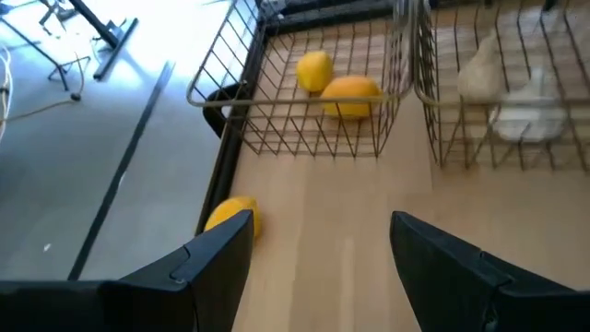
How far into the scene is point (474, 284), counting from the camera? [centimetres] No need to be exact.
About 6 centimetres.
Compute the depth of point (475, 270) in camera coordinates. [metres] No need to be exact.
About 0.06 metres from the camera.
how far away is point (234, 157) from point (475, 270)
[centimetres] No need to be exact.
Close to 36 centimetres.
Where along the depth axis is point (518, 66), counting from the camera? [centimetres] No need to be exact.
Roughly 36 centimetres.
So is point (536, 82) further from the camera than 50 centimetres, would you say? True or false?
False
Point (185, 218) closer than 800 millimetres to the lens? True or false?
False
